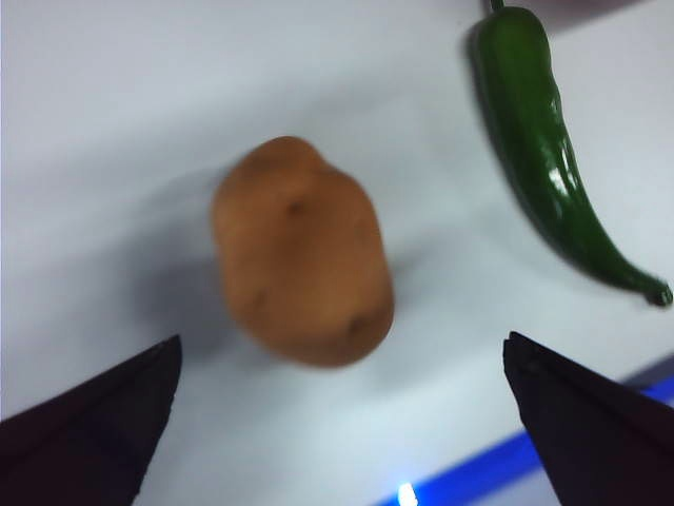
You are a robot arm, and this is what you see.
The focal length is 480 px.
is the spot at (552, 208) further away than 0.4 m from cam
Write 1 for yes and 0 for no.
=> 0
camera distance: the spot at (63, 384) less than the spot at (572, 91)? Write 1 for yes and 0 for no.
=> 1
i need the depth for the spot at (137, 168)
=> It's roughly 0.228 m from the lens.
Need to know if the spot at (616, 88) is further from the camera than the spot at (655, 429). Write 1 for yes and 0 for no.
=> 1
